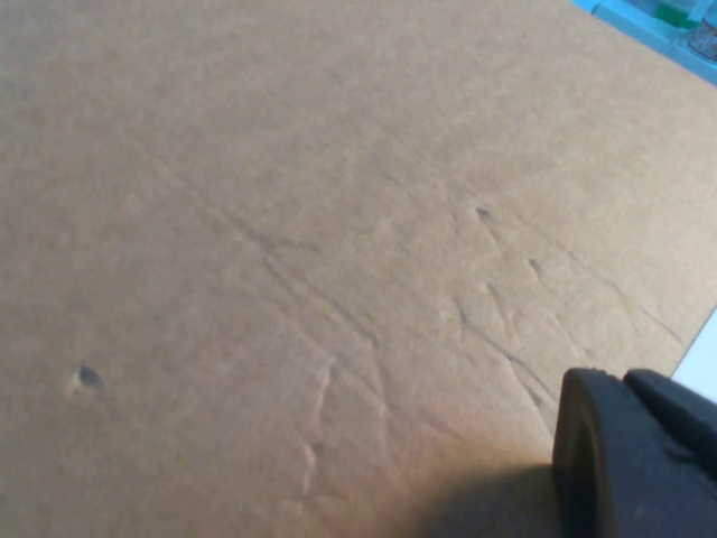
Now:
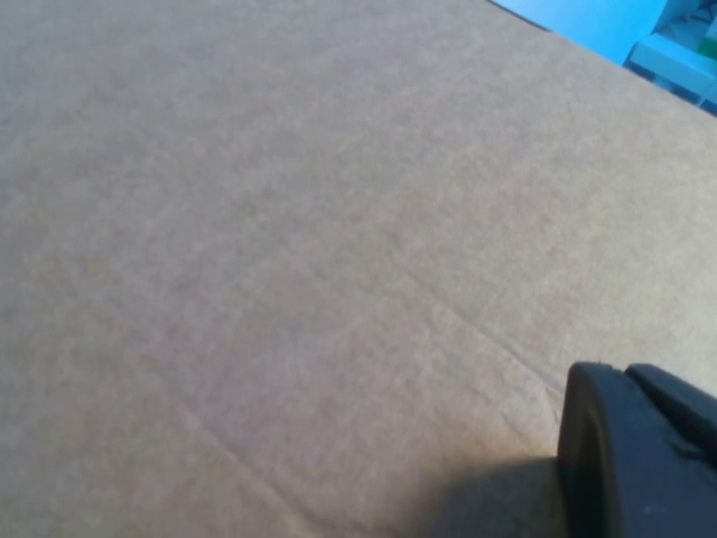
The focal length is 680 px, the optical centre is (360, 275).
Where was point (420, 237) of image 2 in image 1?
[356, 83]
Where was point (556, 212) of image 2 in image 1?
[468, 76]
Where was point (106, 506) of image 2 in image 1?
[119, 219]
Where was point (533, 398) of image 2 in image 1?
[435, 189]
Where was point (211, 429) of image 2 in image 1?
[192, 184]
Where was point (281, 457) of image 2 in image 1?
[244, 205]
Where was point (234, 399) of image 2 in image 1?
[209, 169]
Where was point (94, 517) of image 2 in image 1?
[110, 224]
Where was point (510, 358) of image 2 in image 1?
[420, 164]
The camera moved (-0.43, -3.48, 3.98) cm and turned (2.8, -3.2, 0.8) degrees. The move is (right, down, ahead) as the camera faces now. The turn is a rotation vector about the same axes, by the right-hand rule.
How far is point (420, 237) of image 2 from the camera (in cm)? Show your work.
In image 1: (356, 83)
Lens distortion: small
Corrected for the turn = (356, 83) rotated by (-2.8, 3.2, -0.8) degrees = (391, 118)
Shift in y = 118 - 237 = -119 px
Pixels from centre = 118 - 275 = -157 px
Depth = (focal length * move down - pixels from centre * move ahead) / shift = (680 * (-3.48) - (-157) * 3.98) / (-119) = (-2366.4 - (-624.86)) / (-119) = -1741.54 / (-119) = 14.6 cm
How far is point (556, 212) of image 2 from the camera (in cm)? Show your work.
In image 1: (468, 76)
Lens distortion: small
Corrected for the turn = (468, 76) rotated by (-2.8, 3.2, -0.8) degrees = (503, 108)
Shift in y = 108 - 212 = -104 px
Pixels from centre = 108 - 275 = -167 px
Depth = (focal length * move down - pixels from centre * move ahead) / shift = (680 * (-3.48) - (-167) * 3.98) / (-104) = (-2366.4 - (-664.66)) / (-104) = -1701.74 / (-104) = 16.4 cm
